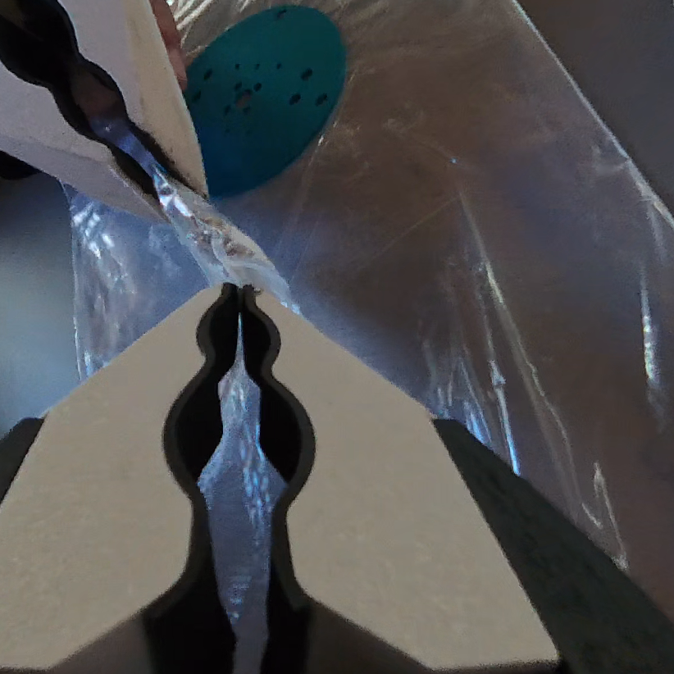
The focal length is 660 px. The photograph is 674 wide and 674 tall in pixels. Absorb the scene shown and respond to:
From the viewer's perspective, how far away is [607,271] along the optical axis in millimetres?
160

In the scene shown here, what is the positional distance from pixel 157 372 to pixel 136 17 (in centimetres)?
12.1

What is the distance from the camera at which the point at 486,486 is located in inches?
3.44

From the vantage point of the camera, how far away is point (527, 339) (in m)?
0.162

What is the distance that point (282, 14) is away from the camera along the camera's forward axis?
9.88 inches

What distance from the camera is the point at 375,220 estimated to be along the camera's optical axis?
0.195 meters

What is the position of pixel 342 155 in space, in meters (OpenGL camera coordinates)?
(0.000, 0.057, -0.211)

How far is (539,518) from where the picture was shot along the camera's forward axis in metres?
0.083

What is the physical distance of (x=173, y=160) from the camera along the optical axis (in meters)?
0.176

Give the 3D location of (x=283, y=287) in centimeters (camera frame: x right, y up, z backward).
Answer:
(-1.4, 1.2, -16.1)

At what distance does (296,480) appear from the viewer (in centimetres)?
8.7

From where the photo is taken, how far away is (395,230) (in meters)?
0.191

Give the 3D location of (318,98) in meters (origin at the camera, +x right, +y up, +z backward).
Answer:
(-0.008, 0.079, -0.225)
